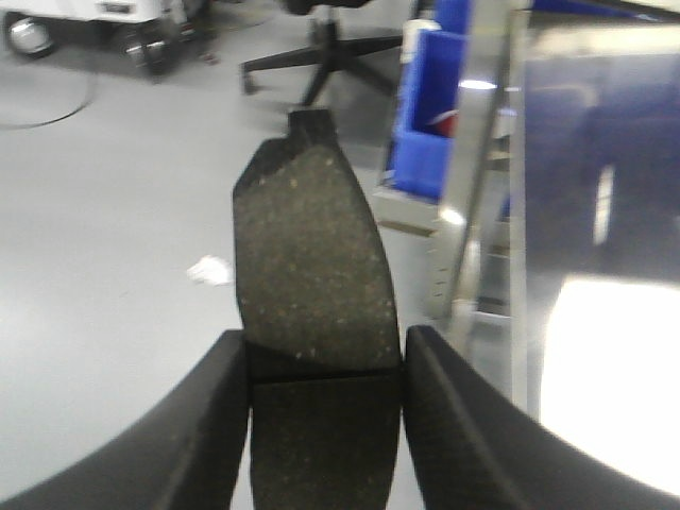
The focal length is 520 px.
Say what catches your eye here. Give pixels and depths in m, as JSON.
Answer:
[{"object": "steel bench", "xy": [595, 352], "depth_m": 0.348}, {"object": "grey floor", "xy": [107, 213], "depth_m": 1.524}]

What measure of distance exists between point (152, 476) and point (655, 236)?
0.441 metres

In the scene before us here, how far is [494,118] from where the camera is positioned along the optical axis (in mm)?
755

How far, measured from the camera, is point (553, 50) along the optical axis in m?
0.578

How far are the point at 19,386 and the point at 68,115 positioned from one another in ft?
3.255

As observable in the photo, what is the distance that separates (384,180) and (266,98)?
2.884 feet

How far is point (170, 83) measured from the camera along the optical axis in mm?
1912

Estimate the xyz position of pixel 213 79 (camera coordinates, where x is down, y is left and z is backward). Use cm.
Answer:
(-55.5, 42.0, -191.7)

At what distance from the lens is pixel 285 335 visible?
120mm

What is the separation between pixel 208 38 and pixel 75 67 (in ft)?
1.667

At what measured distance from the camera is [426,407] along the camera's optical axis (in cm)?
10.2

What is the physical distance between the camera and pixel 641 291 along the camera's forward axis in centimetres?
37.6

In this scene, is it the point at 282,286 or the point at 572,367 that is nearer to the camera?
the point at 282,286

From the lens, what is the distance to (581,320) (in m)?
0.363

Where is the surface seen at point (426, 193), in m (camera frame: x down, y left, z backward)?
(-0.073, -0.192, -1.024)

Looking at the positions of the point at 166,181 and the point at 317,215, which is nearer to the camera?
the point at 317,215

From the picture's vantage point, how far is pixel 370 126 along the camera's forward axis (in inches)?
67.45

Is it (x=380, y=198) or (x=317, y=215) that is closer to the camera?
(x=317, y=215)
